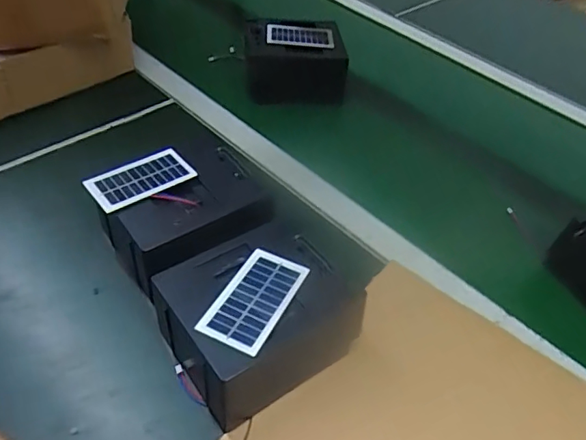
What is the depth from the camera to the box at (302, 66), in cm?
73.5
